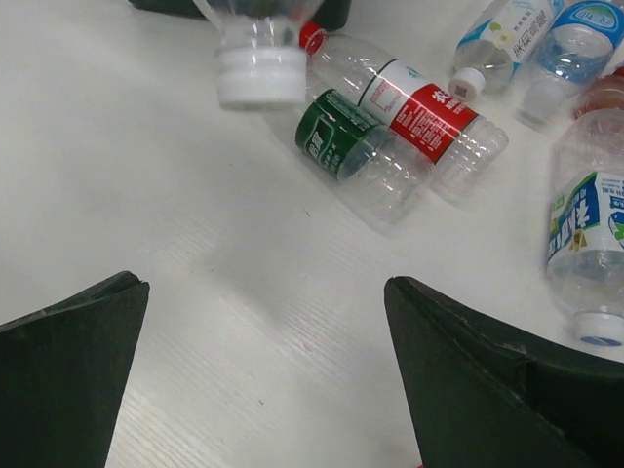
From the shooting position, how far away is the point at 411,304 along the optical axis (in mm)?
125

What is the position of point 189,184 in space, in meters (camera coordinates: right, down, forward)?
(-0.119, -0.048, 0.400)

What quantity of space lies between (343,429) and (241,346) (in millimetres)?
104

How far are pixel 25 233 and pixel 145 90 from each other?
0.627 ft

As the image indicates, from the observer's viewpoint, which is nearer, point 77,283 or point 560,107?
point 77,283

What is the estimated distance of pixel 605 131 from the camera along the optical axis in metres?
0.380

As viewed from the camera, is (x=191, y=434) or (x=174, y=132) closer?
(x=191, y=434)

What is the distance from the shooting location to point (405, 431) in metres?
0.336

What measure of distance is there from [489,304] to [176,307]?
271 mm

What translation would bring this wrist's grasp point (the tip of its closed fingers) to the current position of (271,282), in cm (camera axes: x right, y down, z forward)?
(-1.9, 2.5, 22.3)

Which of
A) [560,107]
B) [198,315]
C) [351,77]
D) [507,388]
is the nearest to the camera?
[507,388]

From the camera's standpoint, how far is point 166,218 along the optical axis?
1.264 feet

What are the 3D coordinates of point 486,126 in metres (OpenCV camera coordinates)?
(0.146, -0.091, 0.369)

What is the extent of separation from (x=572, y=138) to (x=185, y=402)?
1.334 feet

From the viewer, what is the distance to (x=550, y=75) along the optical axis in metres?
0.425

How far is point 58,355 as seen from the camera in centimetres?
8.6

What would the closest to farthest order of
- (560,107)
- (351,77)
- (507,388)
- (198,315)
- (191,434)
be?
(507,388), (191,434), (198,315), (351,77), (560,107)

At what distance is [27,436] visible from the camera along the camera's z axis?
7.5 cm

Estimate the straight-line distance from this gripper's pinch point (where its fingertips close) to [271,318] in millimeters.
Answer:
219

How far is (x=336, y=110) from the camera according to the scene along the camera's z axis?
36.3cm

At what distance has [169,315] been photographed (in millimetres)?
354

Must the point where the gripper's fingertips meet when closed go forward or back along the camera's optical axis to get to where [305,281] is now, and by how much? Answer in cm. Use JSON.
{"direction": "forward", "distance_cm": 22.5}

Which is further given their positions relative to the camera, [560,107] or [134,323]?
[560,107]

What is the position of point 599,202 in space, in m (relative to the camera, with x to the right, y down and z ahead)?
(0.223, -0.025, 0.349)

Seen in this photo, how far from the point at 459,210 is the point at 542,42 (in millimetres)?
190

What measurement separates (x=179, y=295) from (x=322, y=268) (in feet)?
0.420

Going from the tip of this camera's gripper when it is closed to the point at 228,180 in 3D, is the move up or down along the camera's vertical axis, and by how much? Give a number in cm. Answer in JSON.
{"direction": "up", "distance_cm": 6.9}
